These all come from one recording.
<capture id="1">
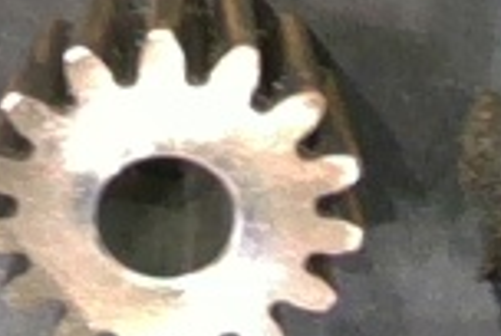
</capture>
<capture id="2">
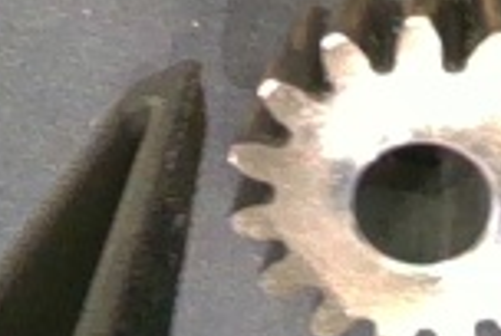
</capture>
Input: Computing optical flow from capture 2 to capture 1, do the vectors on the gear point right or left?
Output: left
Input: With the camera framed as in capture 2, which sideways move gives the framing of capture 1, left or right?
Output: right
